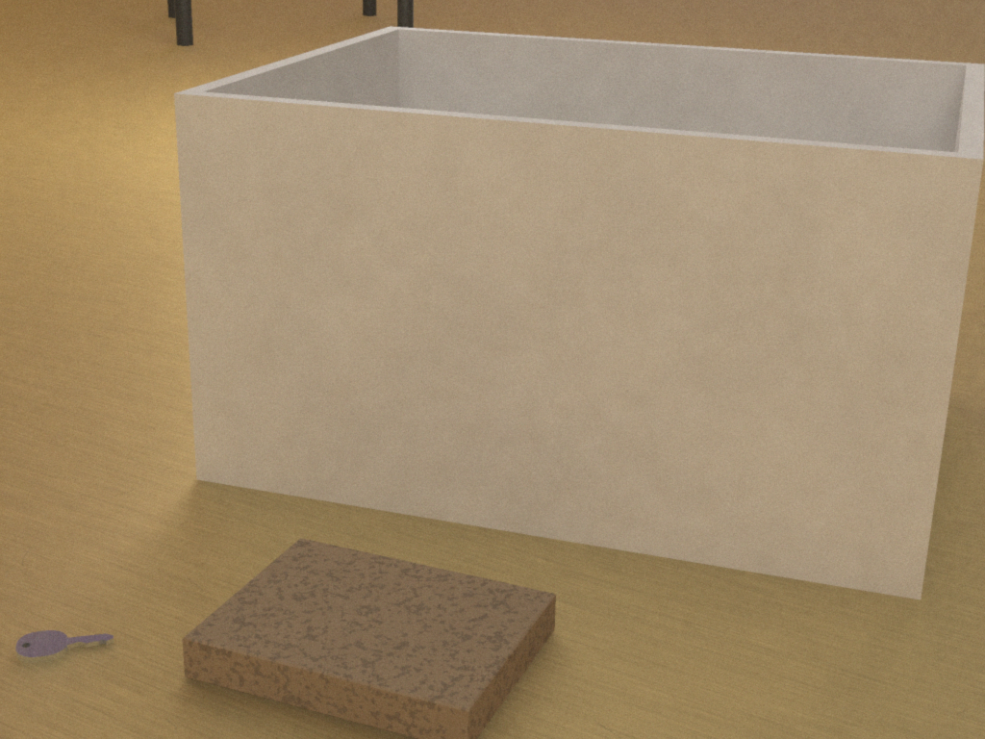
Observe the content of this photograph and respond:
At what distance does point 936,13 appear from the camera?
3.081 m

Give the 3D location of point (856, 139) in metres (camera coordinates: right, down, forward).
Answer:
(0.235, -0.149, 0.923)

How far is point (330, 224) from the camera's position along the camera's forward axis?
737 mm

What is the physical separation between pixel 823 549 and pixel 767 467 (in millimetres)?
51

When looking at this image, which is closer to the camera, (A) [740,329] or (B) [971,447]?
(A) [740,329]

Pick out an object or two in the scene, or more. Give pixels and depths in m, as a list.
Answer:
- key (54, 645): 0.644 m

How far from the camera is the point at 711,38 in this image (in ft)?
8.628

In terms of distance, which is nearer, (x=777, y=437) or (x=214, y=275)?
(x=777, y=437)

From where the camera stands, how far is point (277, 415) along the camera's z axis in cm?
78.6

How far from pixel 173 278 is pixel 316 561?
1.802 feet

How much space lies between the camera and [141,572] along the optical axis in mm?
715

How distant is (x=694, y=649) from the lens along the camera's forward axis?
65.8 cm

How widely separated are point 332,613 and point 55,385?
1.283 ft

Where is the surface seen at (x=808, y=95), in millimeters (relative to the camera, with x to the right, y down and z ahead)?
(204, -177, 924)

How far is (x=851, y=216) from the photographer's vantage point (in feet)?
2.142

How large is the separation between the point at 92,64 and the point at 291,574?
1.716m

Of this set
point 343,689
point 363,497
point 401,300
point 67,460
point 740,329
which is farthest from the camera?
point 67,460

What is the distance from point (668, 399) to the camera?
0.711 meters
